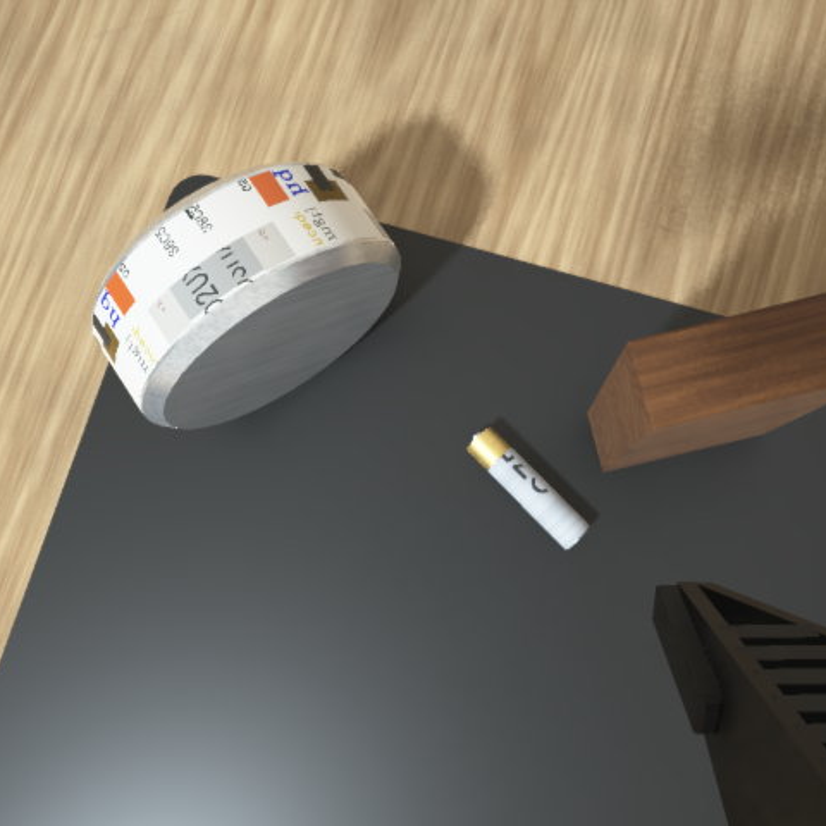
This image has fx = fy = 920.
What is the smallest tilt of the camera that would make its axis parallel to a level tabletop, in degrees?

79

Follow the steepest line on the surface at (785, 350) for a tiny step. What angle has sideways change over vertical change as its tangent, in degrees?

90

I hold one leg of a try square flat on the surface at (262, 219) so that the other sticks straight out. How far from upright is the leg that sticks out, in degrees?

22

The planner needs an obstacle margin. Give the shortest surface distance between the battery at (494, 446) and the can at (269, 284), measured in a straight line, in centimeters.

4.7

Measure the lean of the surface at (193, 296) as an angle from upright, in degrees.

78

